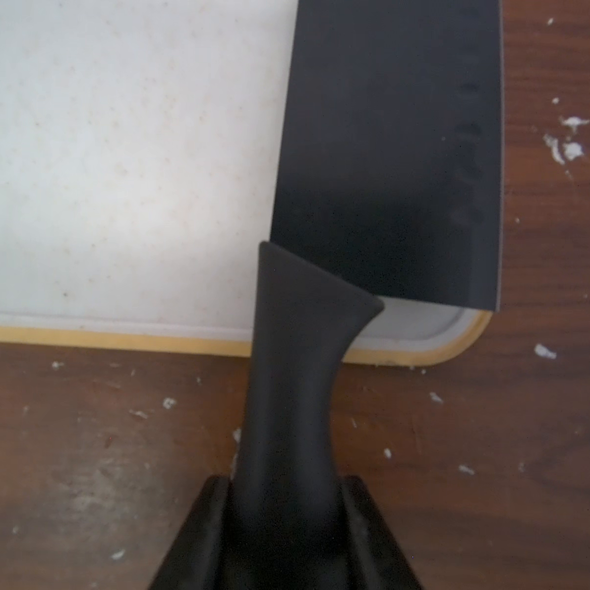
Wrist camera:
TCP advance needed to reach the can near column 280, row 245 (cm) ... Can not visible.
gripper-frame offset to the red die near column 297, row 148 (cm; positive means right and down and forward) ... Not visible.
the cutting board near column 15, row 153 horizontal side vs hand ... left
